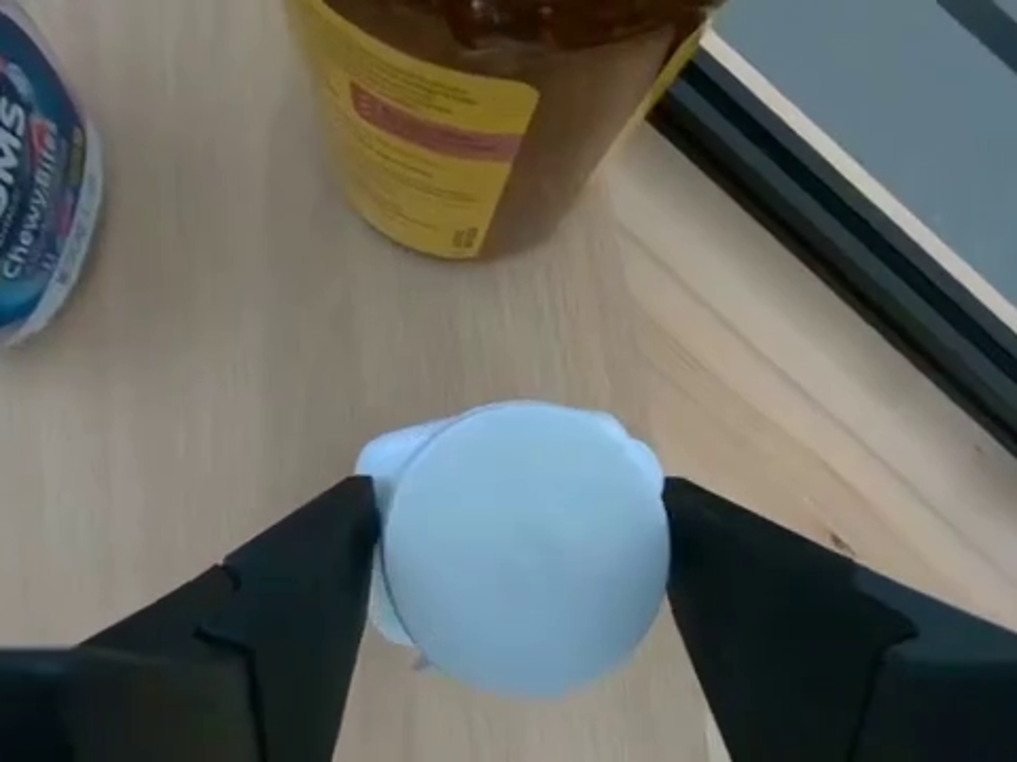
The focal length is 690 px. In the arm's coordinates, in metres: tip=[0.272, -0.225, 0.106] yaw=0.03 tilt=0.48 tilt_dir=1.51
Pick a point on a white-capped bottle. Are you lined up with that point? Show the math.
White-capped bottle: pixel (520, 542)
Going straight down, the gripper lands at: (522, 502)
Gap right in the picture ≈ -0.002 m
Gap up in the picture ≈ -0.004 m
Picture right, in the arm's axes = (cos(yaw), sin(yaw)) = (cos(0.03), sin(0.03)) = (1.000, 0.030)
Picture up, in the arm's axes = (-sin(yaw), cos(yaw)) = (-0.030, 1.000)
Move = gap right × picture right + gap up × picture up = -0.002 × (1.000, 0.030) + (-0.004) × (-0.030, 1.000) = (-0.002, -0.004) m
Goal = tip + move = (0.272, -0.225) + (-0.002, -0.004) = (0.270, -0.229) m
Distance to move = √((-0.002)² + (-0.004)²) = 0.004 m
Lined up (within 0.02 m)? 0.004 < 0.02, so yes
